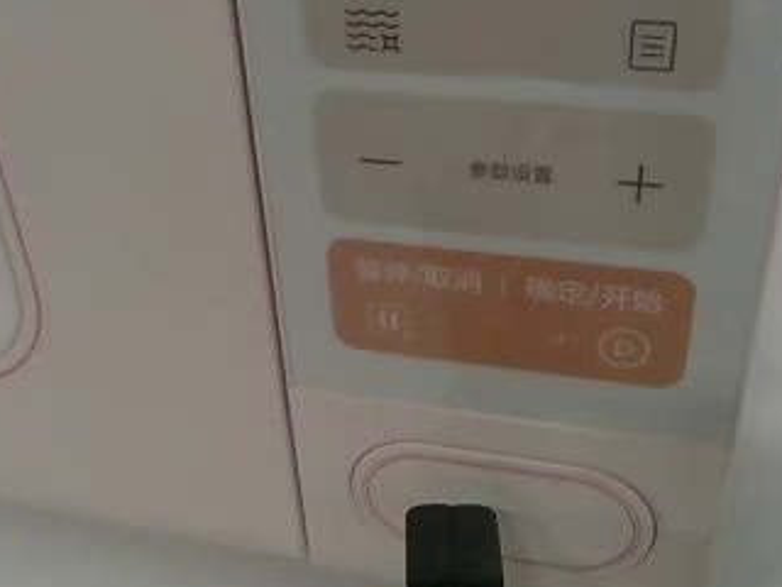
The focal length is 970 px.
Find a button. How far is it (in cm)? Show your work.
Position in the image: (568, 517)
Edges: (353, 483), (655, 533)
Size in the image = sqrt((655 - 353)^2 + (533 - 483)^2) = 306 px
Real size ≈ 5.8 cm
Distance = focal length * real size / size in the image = 970 * 5.8 / 306 = 18.4 cm
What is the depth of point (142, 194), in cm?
16.5
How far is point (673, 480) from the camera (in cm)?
17.1
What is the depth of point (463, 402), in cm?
17.2
